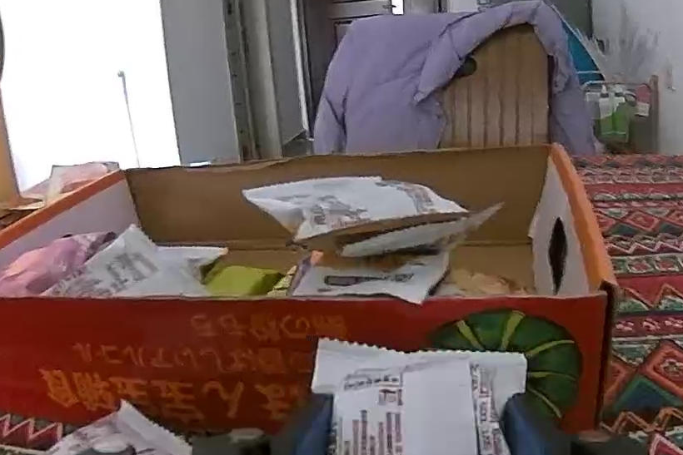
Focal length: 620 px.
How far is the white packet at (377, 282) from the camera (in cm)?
22.1
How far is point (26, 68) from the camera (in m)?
2.54
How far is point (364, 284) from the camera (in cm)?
21.3
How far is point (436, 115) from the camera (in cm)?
117.7
